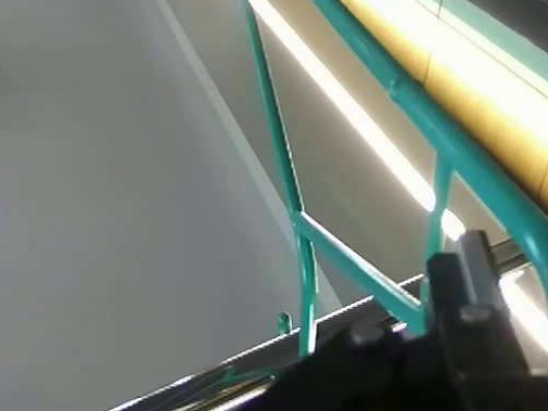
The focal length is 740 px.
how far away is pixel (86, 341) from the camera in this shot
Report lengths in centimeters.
The depth is 226.4cm.
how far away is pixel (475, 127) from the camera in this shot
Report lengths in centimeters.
The depth is 335.5cm.
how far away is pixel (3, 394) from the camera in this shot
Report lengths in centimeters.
The depth is 208.2cm.
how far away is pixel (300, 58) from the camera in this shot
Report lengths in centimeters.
The depth is 401.0cm.
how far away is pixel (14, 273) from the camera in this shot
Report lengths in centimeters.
The depth is 248.2cm.
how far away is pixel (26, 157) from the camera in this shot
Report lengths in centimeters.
The depth is 305.7cm.
